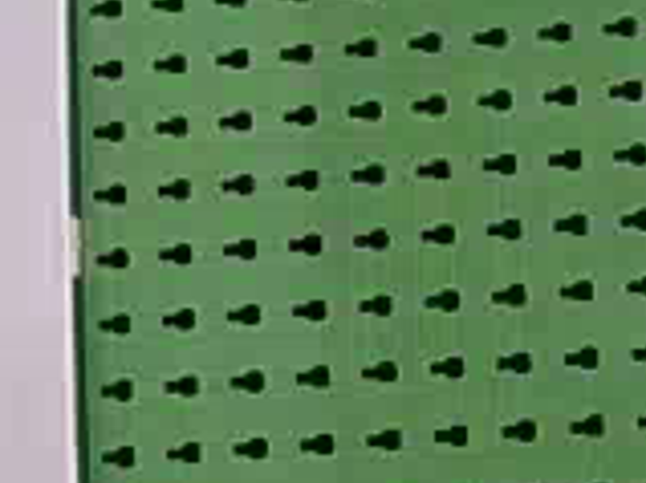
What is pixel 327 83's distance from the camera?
687 millimetres

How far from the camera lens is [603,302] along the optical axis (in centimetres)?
62.2

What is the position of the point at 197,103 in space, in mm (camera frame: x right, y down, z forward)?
(-93, -105, 705)

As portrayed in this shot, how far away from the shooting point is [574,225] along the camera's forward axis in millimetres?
645

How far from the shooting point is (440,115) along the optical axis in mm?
670

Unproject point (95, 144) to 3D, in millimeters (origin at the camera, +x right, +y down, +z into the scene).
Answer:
(-170, -74, 715)

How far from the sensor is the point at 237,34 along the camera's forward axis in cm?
70.7

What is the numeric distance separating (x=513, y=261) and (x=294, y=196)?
6.80 inches

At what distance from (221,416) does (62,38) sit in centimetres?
31.0

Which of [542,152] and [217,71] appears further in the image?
[217,71]

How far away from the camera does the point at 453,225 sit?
0.652 m

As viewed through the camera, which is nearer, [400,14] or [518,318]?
[518,318]

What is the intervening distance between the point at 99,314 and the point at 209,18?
0.243 metres

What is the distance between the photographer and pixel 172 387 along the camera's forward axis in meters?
0.681

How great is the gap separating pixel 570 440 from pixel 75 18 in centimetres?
50.1

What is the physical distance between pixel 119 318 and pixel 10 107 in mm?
172

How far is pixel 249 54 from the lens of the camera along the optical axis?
2.303ft

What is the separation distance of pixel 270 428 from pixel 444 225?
0.653 feet

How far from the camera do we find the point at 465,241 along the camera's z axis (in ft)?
2.128

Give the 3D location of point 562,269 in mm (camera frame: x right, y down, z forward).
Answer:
(178, 21, 632)

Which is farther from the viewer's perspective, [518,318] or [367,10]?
[367,10]
